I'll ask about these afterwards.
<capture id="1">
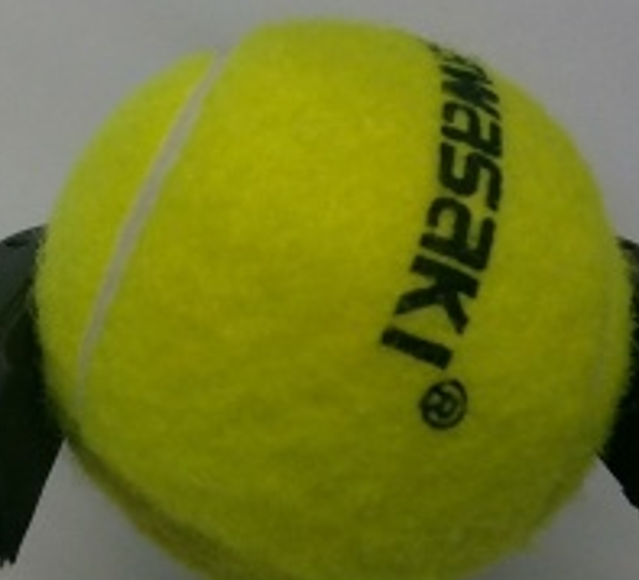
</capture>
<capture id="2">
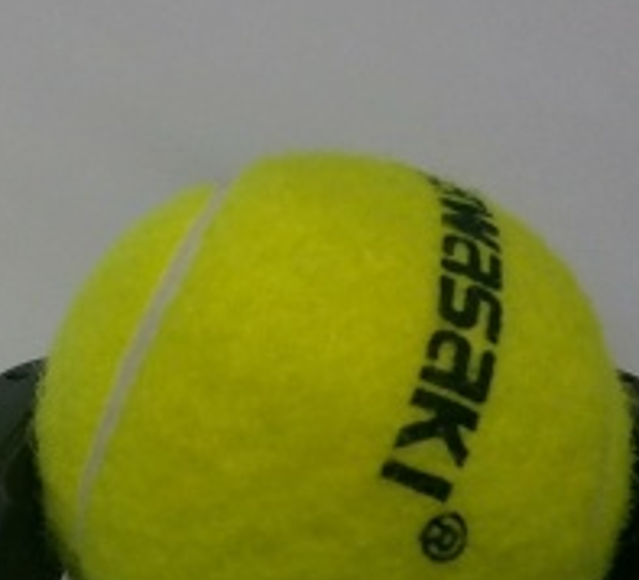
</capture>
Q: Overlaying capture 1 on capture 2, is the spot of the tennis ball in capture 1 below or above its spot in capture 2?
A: Above.
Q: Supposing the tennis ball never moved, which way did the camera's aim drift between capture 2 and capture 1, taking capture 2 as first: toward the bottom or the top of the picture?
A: The bottom.
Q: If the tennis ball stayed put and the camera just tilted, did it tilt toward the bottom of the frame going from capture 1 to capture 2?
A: No.
